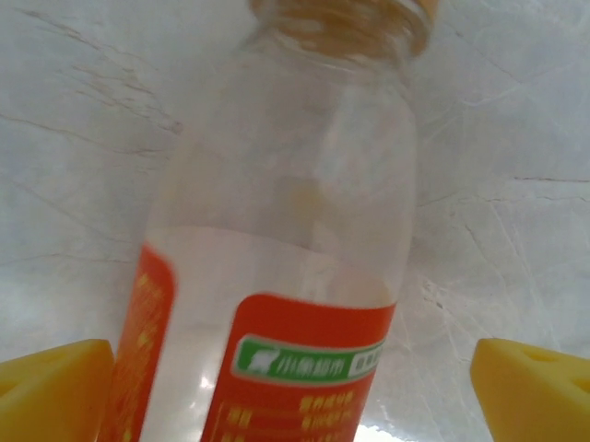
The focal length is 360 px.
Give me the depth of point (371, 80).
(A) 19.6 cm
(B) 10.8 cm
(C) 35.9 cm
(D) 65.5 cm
(B)
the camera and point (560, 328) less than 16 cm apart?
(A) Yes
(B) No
(A)
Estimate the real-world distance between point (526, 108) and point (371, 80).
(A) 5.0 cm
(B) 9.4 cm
(A)
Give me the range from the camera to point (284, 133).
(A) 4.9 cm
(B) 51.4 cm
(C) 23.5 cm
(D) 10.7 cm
(D)
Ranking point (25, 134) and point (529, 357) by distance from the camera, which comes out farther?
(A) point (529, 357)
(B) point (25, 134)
(B)
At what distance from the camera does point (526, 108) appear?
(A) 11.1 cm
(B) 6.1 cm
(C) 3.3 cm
(A)
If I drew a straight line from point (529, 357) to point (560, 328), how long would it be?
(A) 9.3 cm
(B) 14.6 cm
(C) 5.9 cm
(C)
